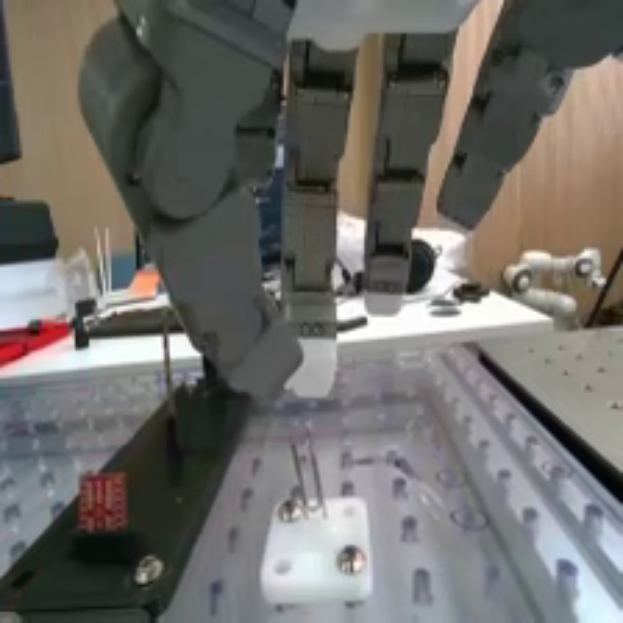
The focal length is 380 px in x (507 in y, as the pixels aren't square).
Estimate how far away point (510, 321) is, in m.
0.64
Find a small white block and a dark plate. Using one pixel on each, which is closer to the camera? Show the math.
Small white block: pixel (298, 563), depth ≈ 13.8 cm
Dark plate: pixel (168, 479), depth ≈ 19.3 cm
Depths: 13.8 < 19.3
Answer: small white block
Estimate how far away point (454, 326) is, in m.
0.65
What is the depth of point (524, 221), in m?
2.46
